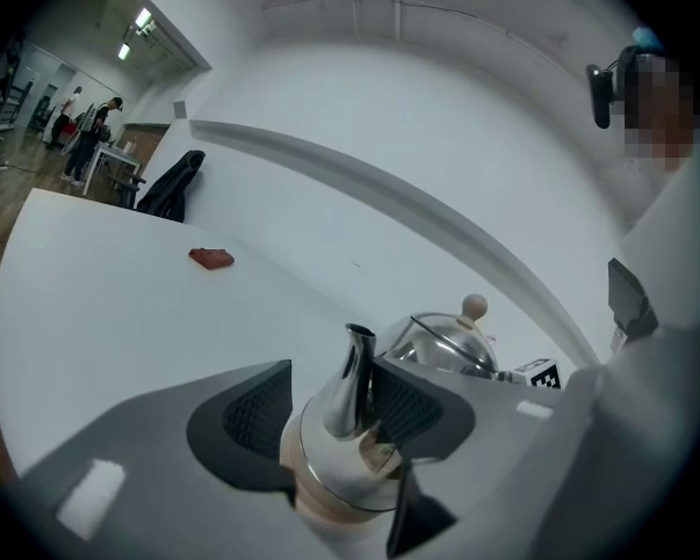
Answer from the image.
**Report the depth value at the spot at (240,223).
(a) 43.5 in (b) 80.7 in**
(a)

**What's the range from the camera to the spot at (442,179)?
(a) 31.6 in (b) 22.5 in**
(a)

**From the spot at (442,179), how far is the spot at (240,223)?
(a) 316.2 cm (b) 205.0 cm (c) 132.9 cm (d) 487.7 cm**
(c)

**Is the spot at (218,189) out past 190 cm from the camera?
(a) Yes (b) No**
(b)

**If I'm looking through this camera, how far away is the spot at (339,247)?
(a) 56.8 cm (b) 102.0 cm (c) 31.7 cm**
(b)

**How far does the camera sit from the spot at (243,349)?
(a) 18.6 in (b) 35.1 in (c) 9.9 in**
(c)

